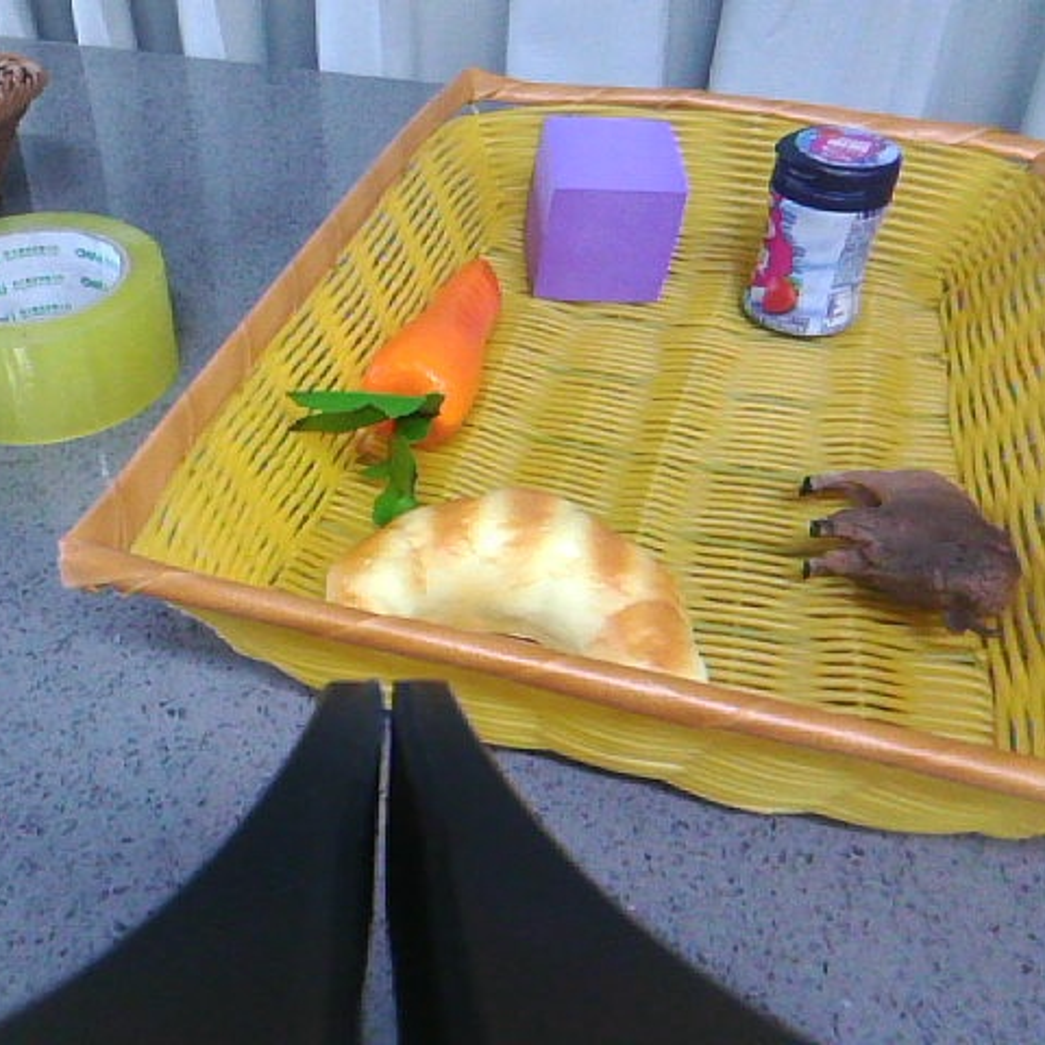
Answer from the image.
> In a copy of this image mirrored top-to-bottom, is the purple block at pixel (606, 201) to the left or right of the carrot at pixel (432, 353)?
Right.
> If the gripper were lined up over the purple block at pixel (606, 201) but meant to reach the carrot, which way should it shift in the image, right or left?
Left.
